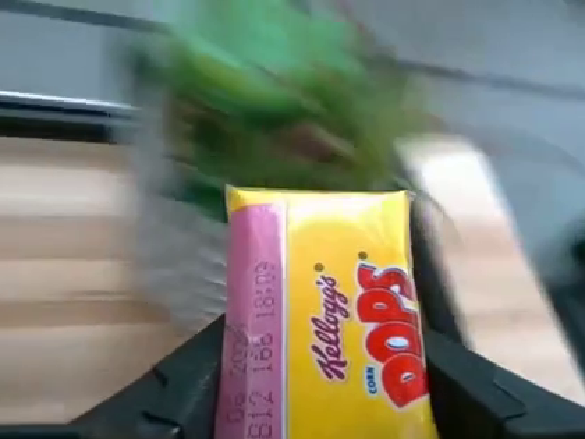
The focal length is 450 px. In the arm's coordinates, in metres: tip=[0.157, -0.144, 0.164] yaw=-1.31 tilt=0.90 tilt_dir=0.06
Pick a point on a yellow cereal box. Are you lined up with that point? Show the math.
Yellow cereal box: pixel (355, 335)
Where the gripper would land if lowered straight down: (318, 327)
Offset right in the picture ≈ -0.004 m
Offset up in the picture ≈ -0.011 m
Picture right, in the arm's axes = (cos(yaw), sin(yaw)) = (cos(-1.31), sin(-1.31)) = (0.258, -0.966)
Picture up, in the arm's axes = (-sin(yaw), cos(yaw)) = (0.966, 0.258)
Move = offset right × picture right + offset up × picture up = -0.004 × (0.258, -0.966) + (-0.011) × (0.966, 0.258) = (-0.012, 0.001) m
Goal = tip + move = (0.157, -0.144) + (-0.012, 0.001) = (0.145, -0.143) m
Distance to move = √((-0.012)² + 0.001²) = 0.012 m
Lined up (within 0.02 m)? 0.012 < 0.02, so yes
